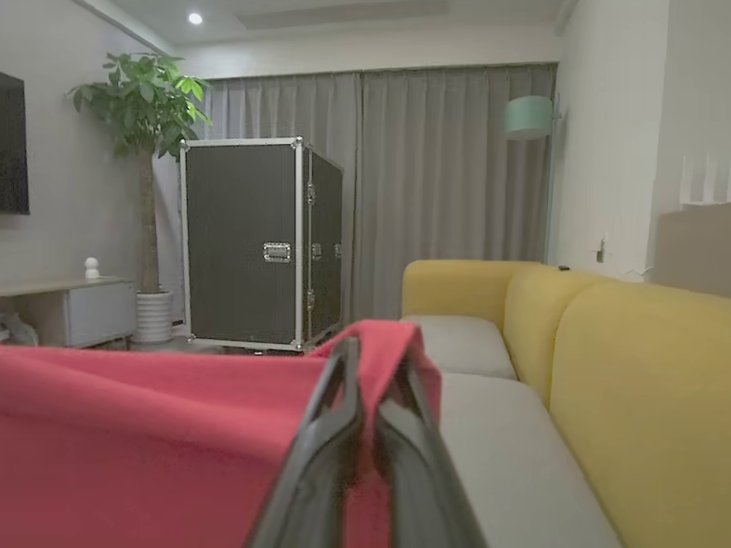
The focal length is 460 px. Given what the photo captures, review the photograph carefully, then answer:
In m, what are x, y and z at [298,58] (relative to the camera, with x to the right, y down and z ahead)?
(-0.497, -1.600, 3.543)

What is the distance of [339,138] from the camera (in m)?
3.52

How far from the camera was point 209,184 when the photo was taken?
2563 millimetres

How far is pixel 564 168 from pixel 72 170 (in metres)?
2.94

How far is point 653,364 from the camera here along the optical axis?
27.61 inches

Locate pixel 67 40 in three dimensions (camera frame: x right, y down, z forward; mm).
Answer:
(-1742, -1365, 2738)

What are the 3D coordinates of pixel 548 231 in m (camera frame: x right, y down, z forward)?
(1.292, -0.295, 3.276)

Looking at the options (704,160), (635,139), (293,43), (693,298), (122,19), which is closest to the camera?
(693,298)

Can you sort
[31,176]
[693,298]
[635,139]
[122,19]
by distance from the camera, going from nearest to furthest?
[693,298], [635,139], [31,176], [122,19]

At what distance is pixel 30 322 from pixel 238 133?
2.03m

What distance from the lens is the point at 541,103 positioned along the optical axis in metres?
2.74

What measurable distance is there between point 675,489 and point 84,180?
3.24 meters

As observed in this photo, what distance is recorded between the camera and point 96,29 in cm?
295.0

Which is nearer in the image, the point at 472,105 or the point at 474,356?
the point at 474,356

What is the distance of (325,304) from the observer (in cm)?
295.5

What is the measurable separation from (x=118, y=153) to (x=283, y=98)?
1252 millimetres

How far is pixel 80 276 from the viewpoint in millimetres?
2803

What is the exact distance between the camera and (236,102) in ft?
12.04

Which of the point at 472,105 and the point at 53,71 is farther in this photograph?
the point at 472,105

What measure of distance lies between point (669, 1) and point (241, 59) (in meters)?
2.97

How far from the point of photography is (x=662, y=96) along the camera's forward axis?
1.46 m

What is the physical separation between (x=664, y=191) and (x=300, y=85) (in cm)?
279.7
